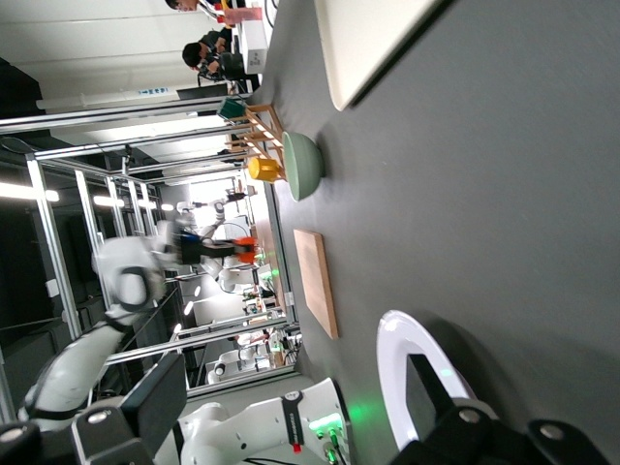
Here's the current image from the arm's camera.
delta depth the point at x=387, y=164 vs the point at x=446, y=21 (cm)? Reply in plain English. With the point at x=446, y=21 set to zero depth, the point at x=387, y=164 sits at 14.5 centimeters.
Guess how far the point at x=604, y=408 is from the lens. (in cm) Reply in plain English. Seen from the camera, the point at x=604, y=408 lies at a depth of 19.4 centimeters.
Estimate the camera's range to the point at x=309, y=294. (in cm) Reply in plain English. The point at x=309, y=294 appears at a camera distance of 106.4 centimeters.
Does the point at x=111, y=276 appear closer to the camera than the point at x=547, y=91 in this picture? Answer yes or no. no
